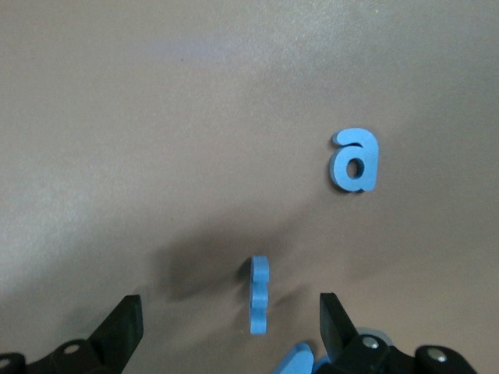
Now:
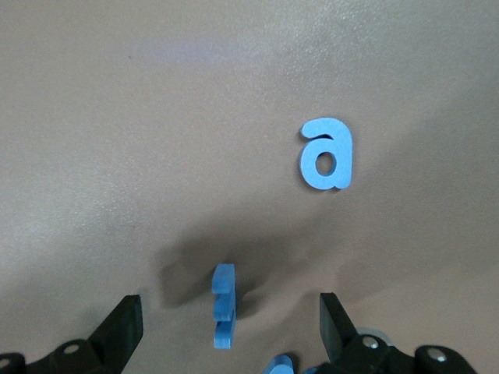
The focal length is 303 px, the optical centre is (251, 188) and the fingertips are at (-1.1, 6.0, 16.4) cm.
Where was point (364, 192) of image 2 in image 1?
[385, 194]
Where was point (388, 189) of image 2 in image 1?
[405, 193]
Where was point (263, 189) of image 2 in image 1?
[292, 189]
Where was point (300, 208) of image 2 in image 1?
[327, 207]
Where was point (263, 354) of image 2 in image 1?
[284, 342]
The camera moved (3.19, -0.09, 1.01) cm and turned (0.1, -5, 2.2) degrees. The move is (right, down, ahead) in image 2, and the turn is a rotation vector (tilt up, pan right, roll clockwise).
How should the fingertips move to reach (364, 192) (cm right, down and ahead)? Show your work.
Match in image 1: (385, 194)
Lens distortion: small
Without the rotation = (385, 194) rotated by (-0.1, 5, -2.2) degrees = (418, 189)
Parallax in x = 418 - 364 = 54 px
Pixels from centre = 418 - 251 = 167 px
Depth = (focal length * move right - pixels from centre * move ahead) / parallax = (303 * 3.19 - 167 * 1.01) / 54 = (966.57 - 168.67) / 54 = 797.9 / 54 = 14.8 cm
Right of the camera = (x - centre x) * depth / focal length = (364 - 251) * 14.8 / 303 = 5.5 cm
Down from the camera = (y - centre y) * depth / focal length = (192 - 188) * 14.8 / 303 = 0.2 cm
Offset = (right, down, depth) - fingertips = (5.5, 0.2, 14.8) - (-1.1, 6.0, 16.4) = (6.6, -5.8, -1.6) cm
Between the fingers? no
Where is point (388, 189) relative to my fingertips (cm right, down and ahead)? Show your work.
Match in image 1: (405, 193)
Lens distortion: small
Without the rotation = (405, 193) rotated by (-0.1, 5, -2.2) degrees = (440, 187)
Parallax in x = 440 - 388 = 52 px
Pixels from centre = 440 - 251 = 189 px
Depth = (focal length * move right - pixels from centre * move ahead) / parallax = (303 * 3.19 - 189 * 1.01) / 52 = (966.57 - 190.89) / 52 = 775.68 / 52 = 14.9 cm
Right of the camera = (x - centre x) * depth / focal length = (388 - 251) * 14.9 / 303 = 6.7 cm
Down from the camera = (y - centre y) * depth / focal length = (189 - 188) * 14.9 / 303 = 0.0 cm
Offset = (right, down, depth) - fingertips = (6.7, 0.0, 14.9) - (-1.1, 6.0, 16.4) = (7.8, -6.0, -1.5) cm
Between the fingers? no
